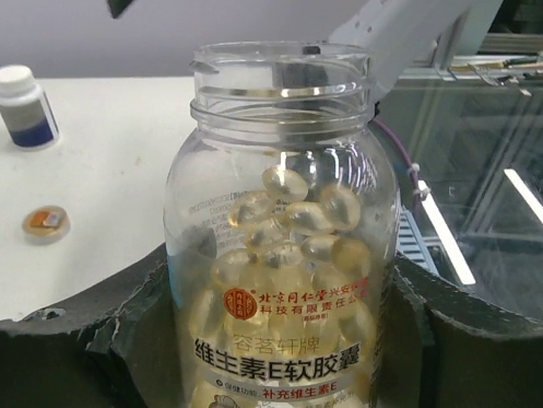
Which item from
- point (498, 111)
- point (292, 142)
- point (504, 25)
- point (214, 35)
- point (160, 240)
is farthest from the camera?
point (504, 25)

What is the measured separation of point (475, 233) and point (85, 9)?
0.598 metres

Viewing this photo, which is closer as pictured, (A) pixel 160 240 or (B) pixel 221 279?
(B) pixel 221 279

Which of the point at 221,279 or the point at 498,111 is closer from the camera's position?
the point at 221,279

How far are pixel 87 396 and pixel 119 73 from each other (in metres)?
0.694

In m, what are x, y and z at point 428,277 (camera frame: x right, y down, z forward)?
(0.036, 0.017, 0.097)

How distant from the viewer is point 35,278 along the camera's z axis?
37.7 centimetres

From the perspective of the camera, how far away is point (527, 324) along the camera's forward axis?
0.223 feet

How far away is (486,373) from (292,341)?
0.124 ft

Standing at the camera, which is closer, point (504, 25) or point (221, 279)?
point (221, 279)

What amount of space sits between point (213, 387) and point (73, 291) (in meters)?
0.322

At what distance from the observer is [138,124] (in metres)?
0.550

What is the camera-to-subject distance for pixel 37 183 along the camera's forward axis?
18.26 inches

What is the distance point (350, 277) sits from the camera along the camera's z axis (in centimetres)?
8.1

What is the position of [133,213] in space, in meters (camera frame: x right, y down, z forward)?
(-0.139, 0.010, 0.435)

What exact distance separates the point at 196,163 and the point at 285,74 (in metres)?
0.025

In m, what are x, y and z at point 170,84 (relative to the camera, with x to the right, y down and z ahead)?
(-0.147, -0.175, 0.623)

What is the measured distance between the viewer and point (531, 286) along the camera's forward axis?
0.390 meters

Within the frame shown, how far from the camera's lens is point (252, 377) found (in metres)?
0.084

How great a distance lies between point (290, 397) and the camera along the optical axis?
8.5cm

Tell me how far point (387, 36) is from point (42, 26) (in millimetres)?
532

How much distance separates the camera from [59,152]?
0.502 m

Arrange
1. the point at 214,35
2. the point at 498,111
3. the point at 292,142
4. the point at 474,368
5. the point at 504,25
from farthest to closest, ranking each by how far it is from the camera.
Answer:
the point at 504,25 > the point at 214,35 > the point at 498,111 > the point at 292,142 > the point at 474,368
